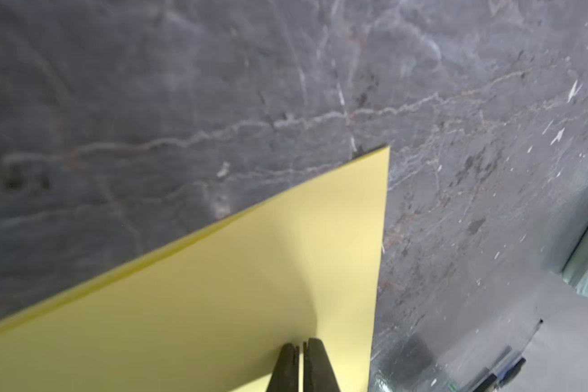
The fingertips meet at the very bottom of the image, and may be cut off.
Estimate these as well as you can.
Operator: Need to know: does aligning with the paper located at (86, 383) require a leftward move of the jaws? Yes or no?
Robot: yes
